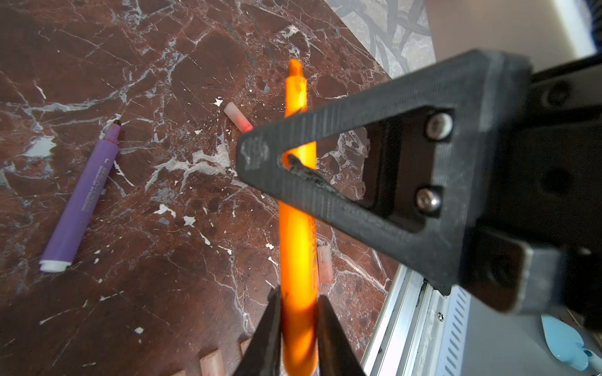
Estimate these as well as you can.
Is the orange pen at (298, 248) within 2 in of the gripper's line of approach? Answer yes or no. yes
